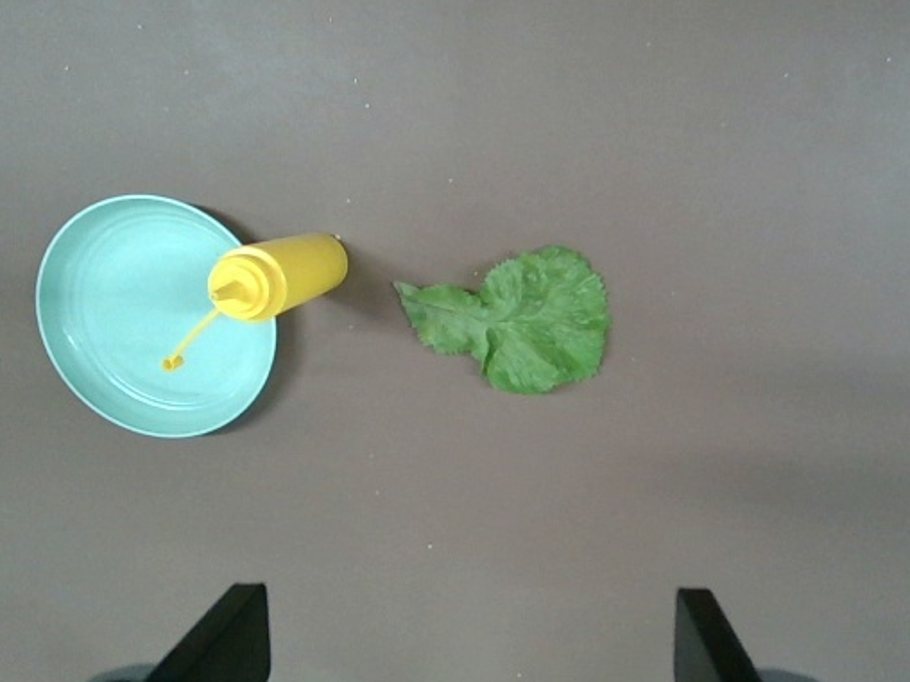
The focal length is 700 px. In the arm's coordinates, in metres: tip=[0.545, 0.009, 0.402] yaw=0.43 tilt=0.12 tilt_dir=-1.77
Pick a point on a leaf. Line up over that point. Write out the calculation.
Leaf: pixel (532, 326)
Spot straight below the gripper: (539, 323)
Offset right in the image: about -0.005 m
Offset up in the image: about -0.003 m
Image right, in the arm's axes = (cos(yaw), sin(yaw)) = (cos(0.43), sin(0.43)) = (0.909, 0.417)
Image up, in the arm's axes = (-sin(yaw), cos(yaw)) = (-0.417, 0.909)
Move = offset right * image right + offset up * image up = -0.005 * (0.909, 0.417) + (-0.003) * (-0.417, 0.909) = (-0.003, -0.005) m
Target = tip + move = (0.545, 0.009) + (-0.003, -0.005) = (0.542, 0.004) m
Length of the move = sqrt((-0.003)^2 + (-0.005)^2) = 0.006 m
Lined up before the move (within 0.02 m)? 0.006 < 0.02, so yes
